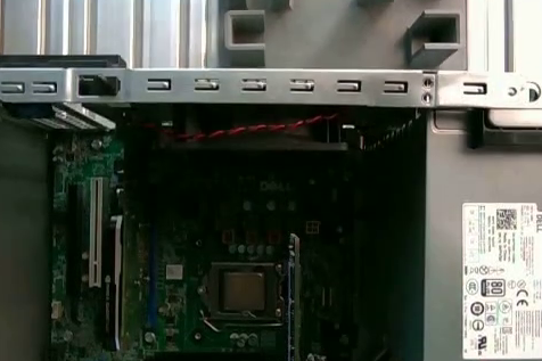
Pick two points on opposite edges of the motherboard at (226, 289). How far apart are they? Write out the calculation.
Real size ~ 23.8 cm
Edge pixels: (52, 281), (348, 295)
Size in the image = sqrt((348 - 52)**2 + (295 - 281)**2) = 296 px
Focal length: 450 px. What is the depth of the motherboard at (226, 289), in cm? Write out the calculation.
Depth = focal length * real size / size in the image = 450 * 23.8 / 296 = 36.2 cm
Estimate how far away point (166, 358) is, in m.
0.358
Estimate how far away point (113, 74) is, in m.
0.209
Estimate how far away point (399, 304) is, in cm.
26.6
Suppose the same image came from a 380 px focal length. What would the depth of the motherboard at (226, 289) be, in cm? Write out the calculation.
Depth = focal length * real size / size in the image = 380 * 23.8 / 296 = 30.6 cm
